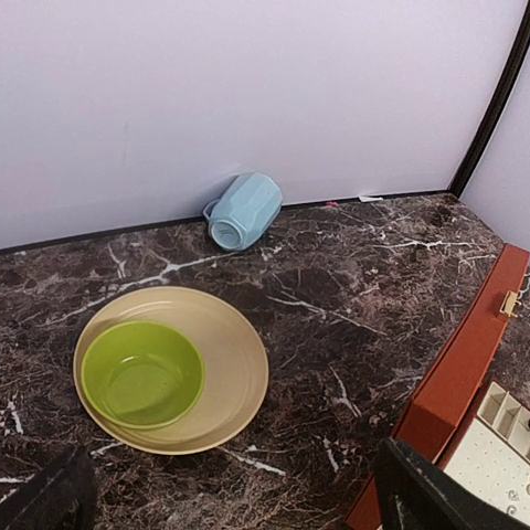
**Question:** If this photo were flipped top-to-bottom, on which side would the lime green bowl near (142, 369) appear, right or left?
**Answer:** left

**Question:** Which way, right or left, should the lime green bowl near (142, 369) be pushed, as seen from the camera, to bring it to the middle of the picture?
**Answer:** right

